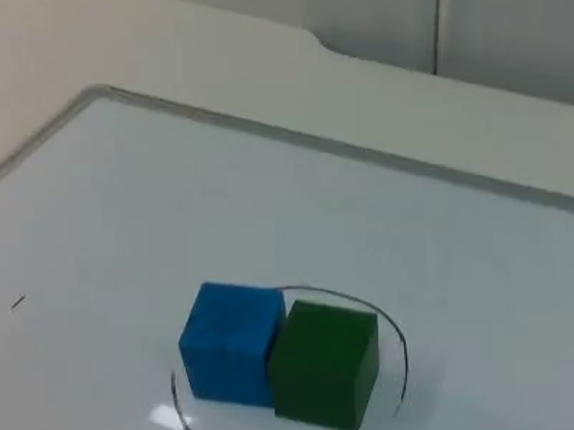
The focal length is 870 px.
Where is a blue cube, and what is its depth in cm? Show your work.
Pixel: (232, 344)
Opposite edges: (222, 402), (237, 285)
Apparent span = √((237 - 222)² + (402 - 285)²) = 118 px
Physical span ≈ 6.7 cm
Distance from the camera = focal length · physical span / apparent span = 870 · 6.7 / 118 = 49.4 cm
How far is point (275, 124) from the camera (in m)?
0.712
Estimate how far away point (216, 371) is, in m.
0.483
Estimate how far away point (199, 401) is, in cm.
50.7
